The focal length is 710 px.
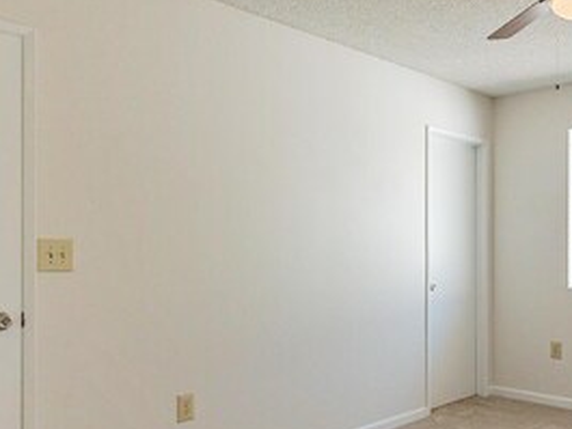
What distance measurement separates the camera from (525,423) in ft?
14.4

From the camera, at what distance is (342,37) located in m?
4.08

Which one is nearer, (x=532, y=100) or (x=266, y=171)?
(x=266, y=171)

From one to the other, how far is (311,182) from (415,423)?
69.1 inches

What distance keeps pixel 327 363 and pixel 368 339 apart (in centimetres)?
37

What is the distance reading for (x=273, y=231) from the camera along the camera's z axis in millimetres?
3842

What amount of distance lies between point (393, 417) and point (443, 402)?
65cm

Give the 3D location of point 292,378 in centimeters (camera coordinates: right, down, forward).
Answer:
(5, 90, 389)

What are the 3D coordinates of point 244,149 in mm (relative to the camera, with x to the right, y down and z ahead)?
(-193, -327, 3740)

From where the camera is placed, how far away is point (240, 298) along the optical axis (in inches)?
145

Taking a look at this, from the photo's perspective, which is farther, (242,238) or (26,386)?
(242,238)

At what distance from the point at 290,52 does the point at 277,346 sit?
159 centimetres

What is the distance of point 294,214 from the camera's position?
3944mm

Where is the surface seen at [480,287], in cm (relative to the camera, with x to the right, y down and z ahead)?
(149, 56, 526)

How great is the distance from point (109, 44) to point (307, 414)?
2158mm

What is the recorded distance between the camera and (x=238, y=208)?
3.70 meters

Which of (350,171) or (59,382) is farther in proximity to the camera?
(350,171)

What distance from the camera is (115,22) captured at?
3.29 meters

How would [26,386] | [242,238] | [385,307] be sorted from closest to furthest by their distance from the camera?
[26,386] → [242,238] → [385,307]

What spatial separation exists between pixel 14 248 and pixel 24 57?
30.1 inches

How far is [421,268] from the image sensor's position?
15.5 feet

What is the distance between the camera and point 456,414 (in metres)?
4.69

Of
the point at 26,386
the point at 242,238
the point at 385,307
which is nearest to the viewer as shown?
the point at 26,386
